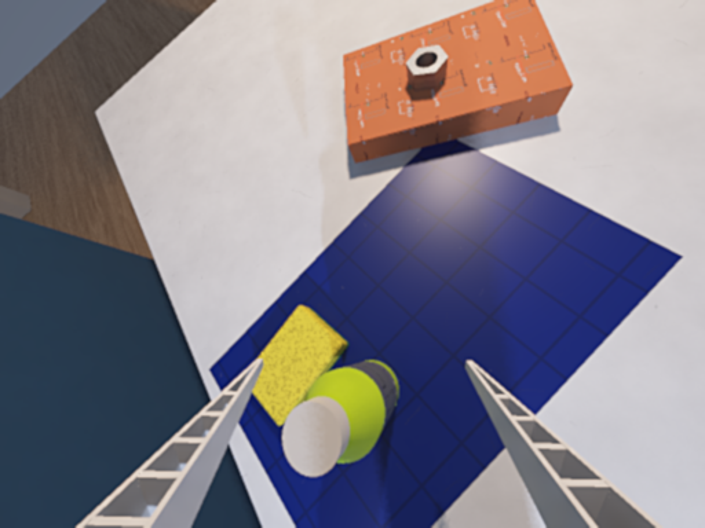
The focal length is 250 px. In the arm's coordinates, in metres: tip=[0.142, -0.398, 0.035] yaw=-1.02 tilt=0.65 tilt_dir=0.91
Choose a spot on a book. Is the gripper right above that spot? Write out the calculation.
Book: at (474, 90)
Spot straight below the gripper: (394, 353)
Error right in the picture ~ 0.103 m
Error up in the picture ~ 0.272 m
Picture right, in the arm's axes = (cos(yaw), sin(yaw)) = (cos(-1.02), sin(-1.02)) = (0.523, -0.852)
Picture up, in the arm's axes = (-sin(yaw), cos(yaw)) = (0.852, 0.523)
Move = error right * picture right + error up * picture up = 0.103 * (0.523, -0.852) + 0.272 * (0.852, 0.523) = (0.286, 0.055) m
Goal = tip + move = (0.142, -0.398) + (0.286, 0.055) = (0.428, -0.343) m
Distance to move = sqrt(0.286**2 + 0.055**2) = 0.291 m
Lined up (within 0.02 m)? 0.291 >= 0.02, so no
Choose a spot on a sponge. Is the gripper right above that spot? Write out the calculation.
Sponge: at (296, 362)
Spot straight below the gripper: (394, 353)
Error right in the picture ~ -0.091 m
Error up in the picture ~ -0.009 m
Picture right, in the arm's axes = (cos(yaw), sin(yaw)) = (cos(-1.02), sin(-1.02)) = (0.523, -0.852)
Picture up, in the arm's axes = (-sin(yaw), cos(yaw)) = (0.852, 0.523)
Move = error right * picture right + error up * picture up = -0.091 * (0.523, -0.852) + (-0.009) * (0.852, 0.523) = (-0.055, 0.073) m
Goal = tip + move = (0.142, -0.398) + (-0.055, 0.073) = (0.087, -0.325) m
Distance to move = sqrt((-0.055)**2 + 0.073**2) = 0.091 m
Lined up (within 0.02 m)? 0.091 >= 0.02, so no
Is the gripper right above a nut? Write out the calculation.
Nut: at (430, 74)
Spot straight below the gripper: (394, 353)
Error right in the picture ~ 0.058 m
Error up in the picture ~ 0.288 m
Picture right, in the arm's axes = (cos(yaw), sin(yaw)) = (cos(-1.02), sin(-1.02)) = (0.523, -0.852)
Picture up, in the arm's axes = (-sin(yaw), cos(yaw)) = (0.852, 0.523)
Move = error right * picture right + error up * picture up = 0.058 * (0.523, -0.852) + 0.288 * (0.852, 0.523) = (0.276, 0.101) m
Goal = tip + move = (0.142, -0.398) + (0.276, 0.101) = (0.418, -0.297) m
Distance to move = sqrt(0.276**2 + 0.101**2) = 0.294 m
Lined up (within 0.02 m)? 0.294 >= 0.02, so no
